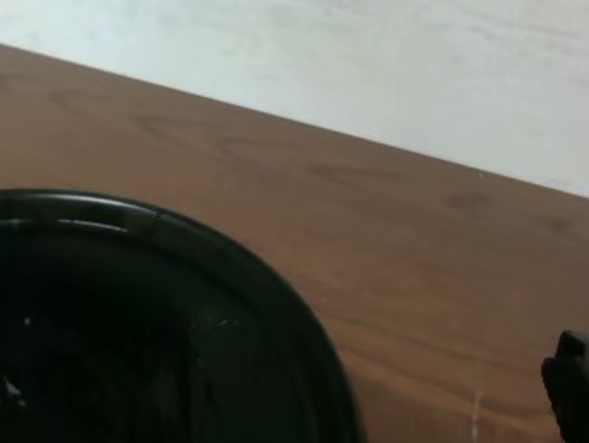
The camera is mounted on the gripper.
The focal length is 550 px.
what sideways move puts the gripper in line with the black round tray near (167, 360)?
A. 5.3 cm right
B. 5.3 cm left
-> B
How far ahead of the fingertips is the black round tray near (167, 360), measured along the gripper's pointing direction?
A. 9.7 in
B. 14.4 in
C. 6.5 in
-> C
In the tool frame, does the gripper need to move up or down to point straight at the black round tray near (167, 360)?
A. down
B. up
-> A
